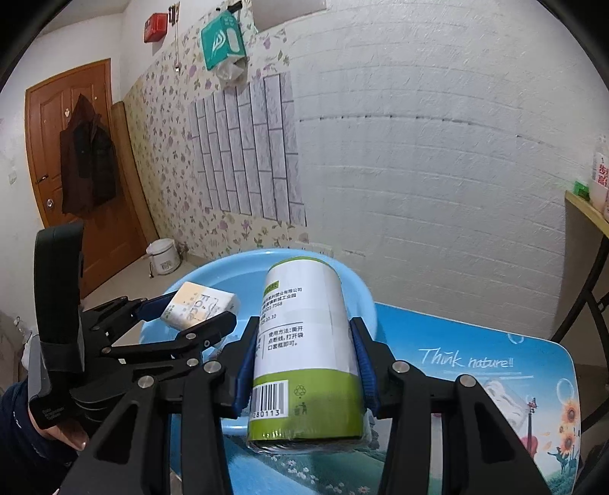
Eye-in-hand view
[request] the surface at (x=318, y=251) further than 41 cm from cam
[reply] yes
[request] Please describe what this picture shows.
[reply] A black gripper holds a green and white packaged item above a blue basin and a printed table surface in a room with a white brick-patterned wall, while another black gripper device is visible at the left.
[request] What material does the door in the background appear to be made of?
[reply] Brown wood
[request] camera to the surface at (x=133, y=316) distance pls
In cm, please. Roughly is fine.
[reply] Depth: 16 cm.
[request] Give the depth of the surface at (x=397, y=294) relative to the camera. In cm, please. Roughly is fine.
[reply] It's roughly 84 cm from the lens.
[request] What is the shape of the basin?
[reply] Round
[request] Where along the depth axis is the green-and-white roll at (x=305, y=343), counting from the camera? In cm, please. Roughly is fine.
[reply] It's 8 cm away.
